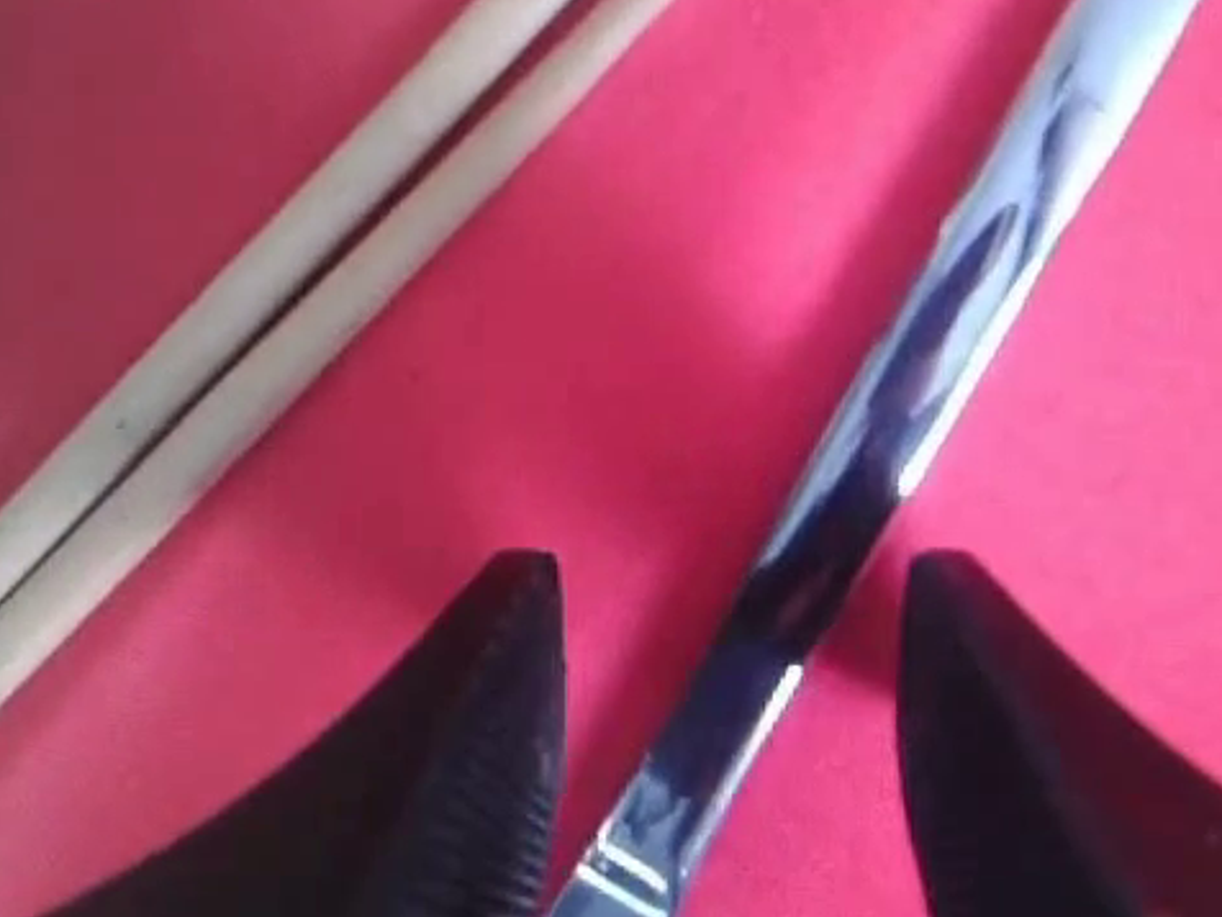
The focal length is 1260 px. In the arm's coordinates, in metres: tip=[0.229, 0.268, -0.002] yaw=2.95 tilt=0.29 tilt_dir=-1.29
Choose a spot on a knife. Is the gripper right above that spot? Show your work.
Knife: at (922, 345)
Where the gripper would land: (753, 606)
Gap right in the image ≈ 0.017 m
Gap up in the image ≈ 0.028 m
Image right, in the arm's axes = (cos(yaw), sin(yaw)) = (cos(2.95), sin(2.95)) = (-0.982, 0.190)
Image up, in the arm's axes = (-sin(yaw), cos(yaw)) = (-0.190, -0.982)
Move = gap right × image right + gap up × image up = 0.017 × (-0.982, 0.190) + 0.028 × (-0.190, -0.982) = (-0.022, -0.024) m
Target = tip + move = (0.229, 0.268) + (-0.022, -0.024) = (0.207, 0.244) m
Length of the move = √((-0.022)² + (-0.024)²) = 0.033 m
Lined up (within 0.02 m)? 0.033 ≥ 0.02, so no
